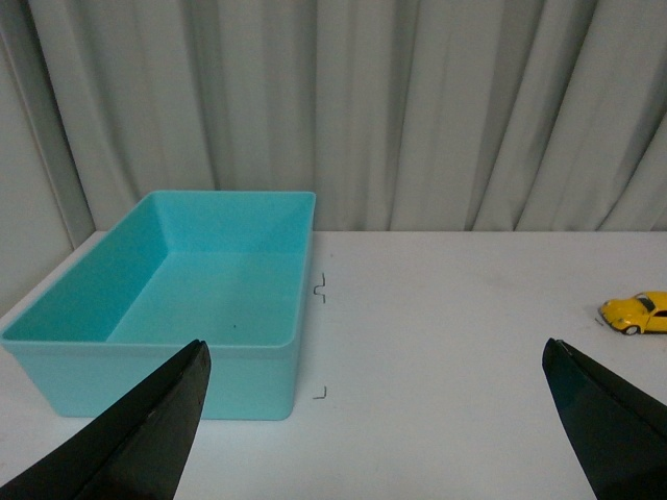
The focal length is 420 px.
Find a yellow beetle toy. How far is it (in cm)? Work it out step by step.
Position in the image: (638, 310)
Opposite edges: (632, 297), (633, 333)
Size in pixels = sqrt((633 - 632)^2 + (333 - 297)^2) = 36 px
Actual size: about 4.2 cm
Distance = focal length * actual size / size in pixels = 420 * 4.2 / 36 = 49.0 cm
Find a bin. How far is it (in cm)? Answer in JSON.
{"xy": [262, 376], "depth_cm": 33.7}
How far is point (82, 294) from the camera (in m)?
0.44
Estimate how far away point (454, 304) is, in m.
0.54
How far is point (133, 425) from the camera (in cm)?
7.0
